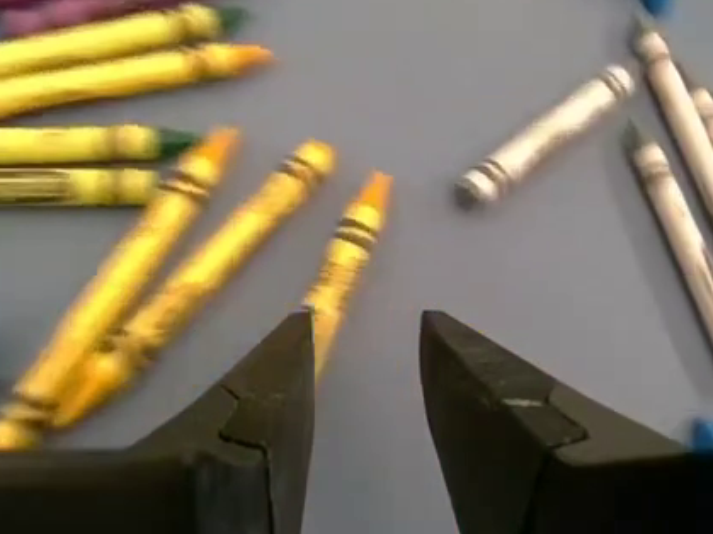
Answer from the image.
Query: distance camera the orange crayon near column 347, row 255
Report lengths in millimetres. A rough figure will do.
Result: It's roughly 139 mm from the lens.
Query: Could you estimate how far the spot at pixel column 330, row 431 is from the camera in millimetres? A rough figure will do.
Result: Its depth is about 130 mm.
Query: Identify the one closer to the camera: the spot at pixel column 633, row 473 or the spot at pixel column 543, row 99.
Result: The spot at pixel column 633, row 473 is closer.
Query: Depth order question: does the spot at pixel column 19, row 17 come after the spot at pixel column 596, row 177 going away from the camera? (Y/N)
Result: N
Query: I'd like to know which is nearer the camera: the spot at pixel column 271, row 16 or the spot at pixel column 38, row 45.
Result: Closer: the spot at pixel column 38, row 45
Query: What is the direct line distance between the orange crayon near column 347, row 255 and the spot at pixel column 330, row 431 in millimetres? A rough figure will do.
Result: ~42 mm
